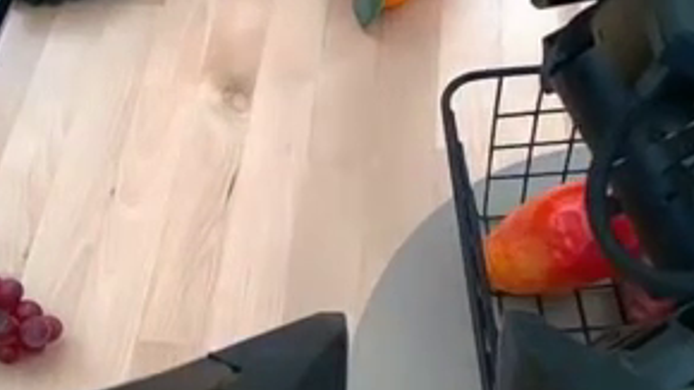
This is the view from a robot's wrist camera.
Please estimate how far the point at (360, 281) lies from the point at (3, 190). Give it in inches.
I'd say 11 in.
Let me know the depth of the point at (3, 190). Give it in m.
Estimated at 0.58 m.
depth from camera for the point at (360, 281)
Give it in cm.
That's 52 cm.
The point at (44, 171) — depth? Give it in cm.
Estimated at 59 cm.
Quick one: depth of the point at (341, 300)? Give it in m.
Approximately 0.52 m.
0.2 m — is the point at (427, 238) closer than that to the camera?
no
